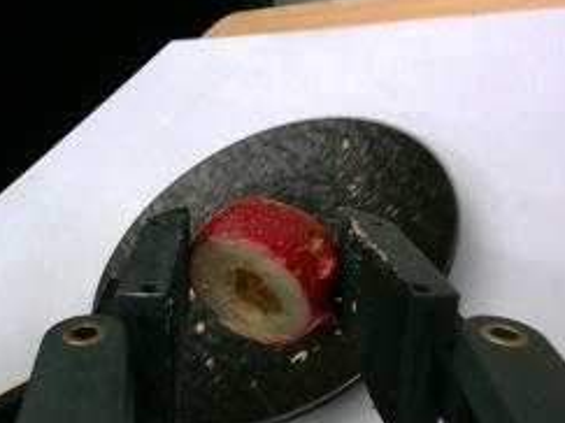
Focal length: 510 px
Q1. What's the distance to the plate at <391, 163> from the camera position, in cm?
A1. about 27.9 centimetres

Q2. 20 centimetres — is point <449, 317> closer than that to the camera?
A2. yes

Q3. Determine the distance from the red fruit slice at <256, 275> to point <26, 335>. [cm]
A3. about 31.1 centimetres

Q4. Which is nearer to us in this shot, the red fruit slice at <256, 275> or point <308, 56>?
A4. the red fruit slice at <256, 275>

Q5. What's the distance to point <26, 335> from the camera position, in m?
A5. about 0.338 metres

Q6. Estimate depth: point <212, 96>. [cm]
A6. about 48.6 centimetres

